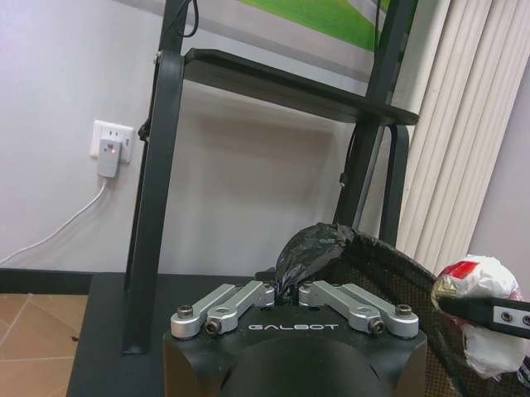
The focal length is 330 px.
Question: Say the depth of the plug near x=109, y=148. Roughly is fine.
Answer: Estimated at 73 centimetres.

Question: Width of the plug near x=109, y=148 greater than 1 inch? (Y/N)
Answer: Y

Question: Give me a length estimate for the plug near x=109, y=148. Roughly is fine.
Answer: Around 8 centimetres, longest side.

